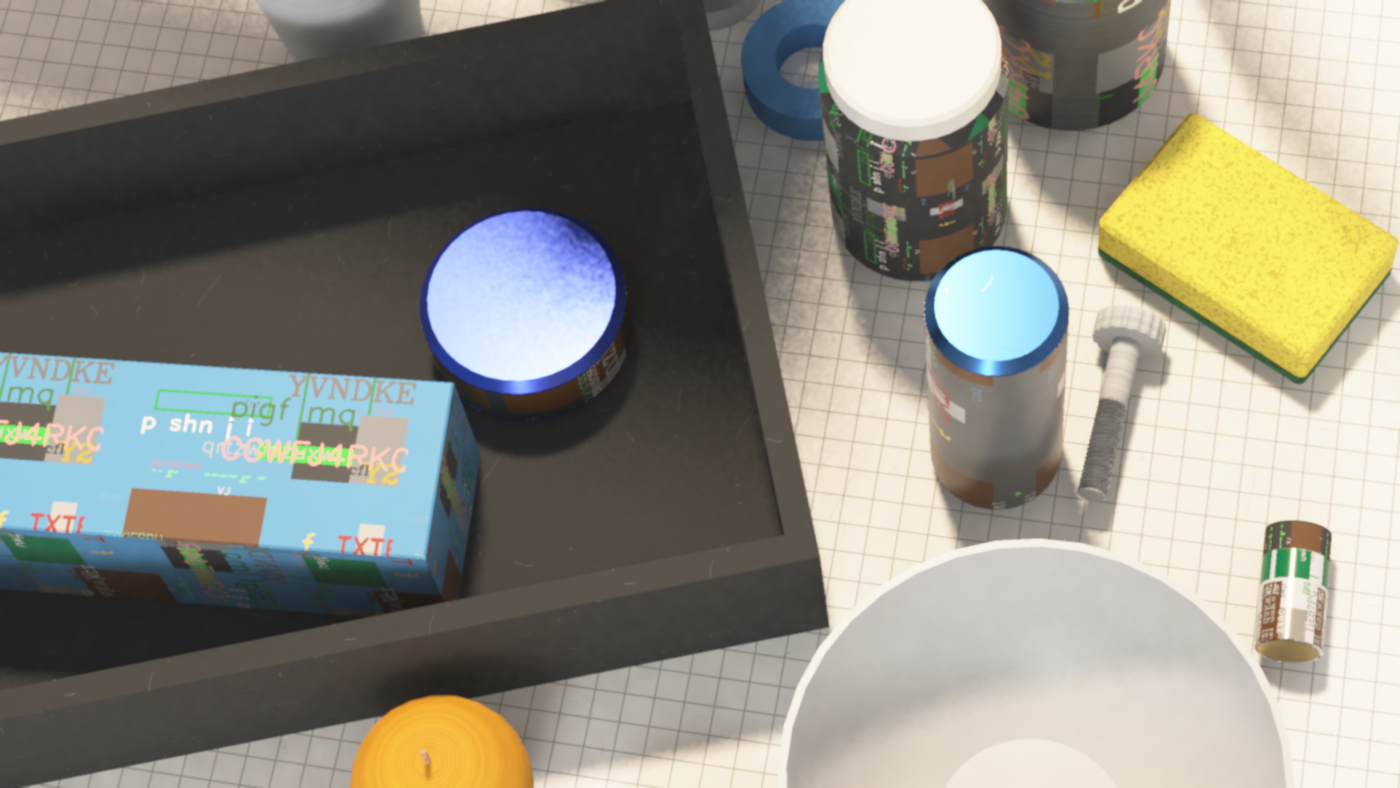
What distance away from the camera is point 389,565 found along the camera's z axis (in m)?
1.166

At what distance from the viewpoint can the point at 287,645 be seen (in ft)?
3.752

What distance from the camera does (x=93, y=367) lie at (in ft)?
3.943

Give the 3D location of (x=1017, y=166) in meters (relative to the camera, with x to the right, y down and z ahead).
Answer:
(0.134, -0.096, 1.288)

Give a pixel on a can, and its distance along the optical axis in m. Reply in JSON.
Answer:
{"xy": [996, 375], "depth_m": 1.105}

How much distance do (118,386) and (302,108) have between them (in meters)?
0.147

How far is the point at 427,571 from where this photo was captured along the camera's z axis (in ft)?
3.830

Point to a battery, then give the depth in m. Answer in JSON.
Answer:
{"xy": [1293, 591], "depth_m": 1.170}

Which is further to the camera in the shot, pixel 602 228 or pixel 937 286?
pixel 602 228

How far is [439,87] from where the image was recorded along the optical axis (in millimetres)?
1267

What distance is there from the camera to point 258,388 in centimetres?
119.2

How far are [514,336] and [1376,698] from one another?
0.369 meters

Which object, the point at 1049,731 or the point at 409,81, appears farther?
the point at 409,81

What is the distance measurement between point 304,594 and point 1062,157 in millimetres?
367

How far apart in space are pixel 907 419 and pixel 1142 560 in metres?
0.112

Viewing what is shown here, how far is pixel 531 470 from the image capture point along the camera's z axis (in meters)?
1.244

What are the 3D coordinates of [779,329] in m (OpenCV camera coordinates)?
(0.033, -0.027, 1.265)

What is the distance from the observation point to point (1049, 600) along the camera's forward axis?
1.162 meters
